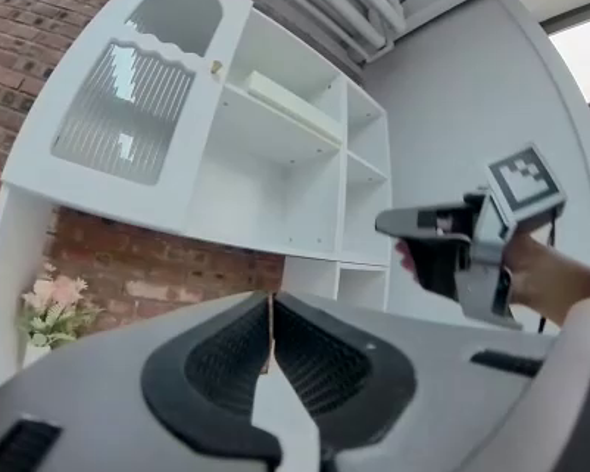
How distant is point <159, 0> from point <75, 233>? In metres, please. about 0.616 metres
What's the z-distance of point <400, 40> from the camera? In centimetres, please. about 117.2 centimetres
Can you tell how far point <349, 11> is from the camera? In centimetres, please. about 81.5 centimetres
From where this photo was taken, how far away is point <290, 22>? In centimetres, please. about 95.0 centimetres
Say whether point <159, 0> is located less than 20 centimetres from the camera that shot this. nope
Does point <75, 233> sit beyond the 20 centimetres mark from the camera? yep
